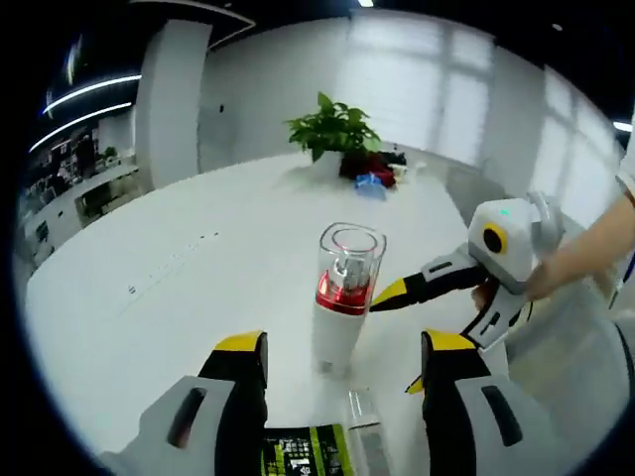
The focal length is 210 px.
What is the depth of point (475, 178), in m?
1.140
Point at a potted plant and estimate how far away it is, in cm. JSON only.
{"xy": [335, 134], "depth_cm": 70.3}
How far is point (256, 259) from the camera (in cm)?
35.3
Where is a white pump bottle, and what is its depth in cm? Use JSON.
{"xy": [342, 302], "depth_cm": 13.1}
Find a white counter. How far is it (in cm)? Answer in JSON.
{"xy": [179, 278], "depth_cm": 27.3}
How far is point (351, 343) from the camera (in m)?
0.157
